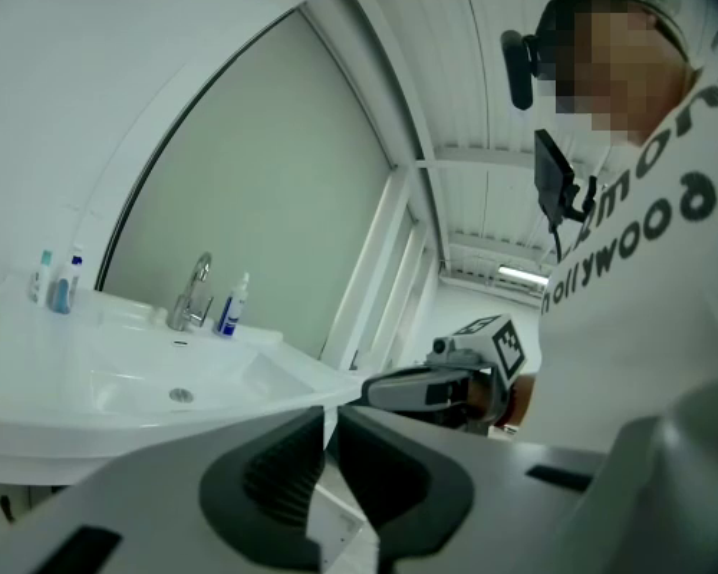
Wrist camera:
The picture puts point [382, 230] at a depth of 5.9 feet.
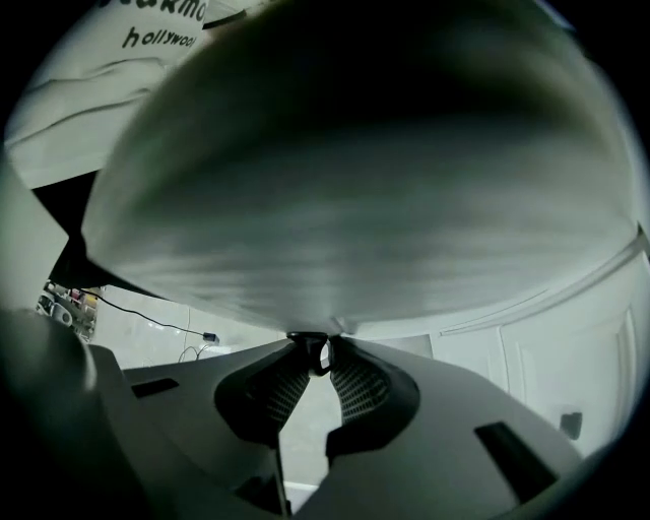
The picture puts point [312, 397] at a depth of 1.5 feet.
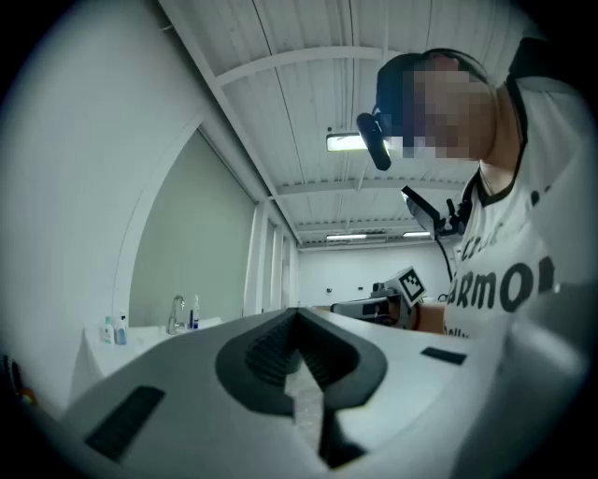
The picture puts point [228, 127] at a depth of 4.0 feet.
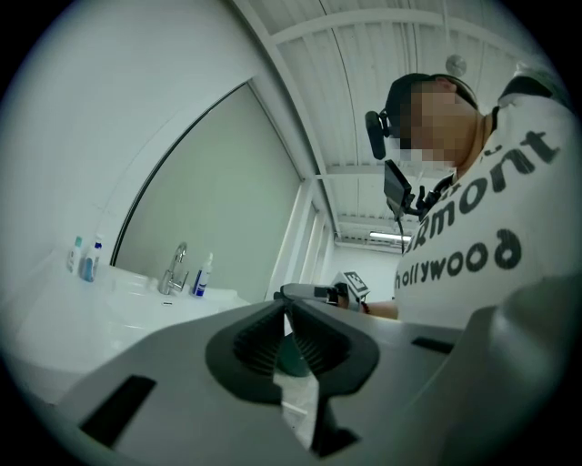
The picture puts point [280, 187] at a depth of 5.2 feet.
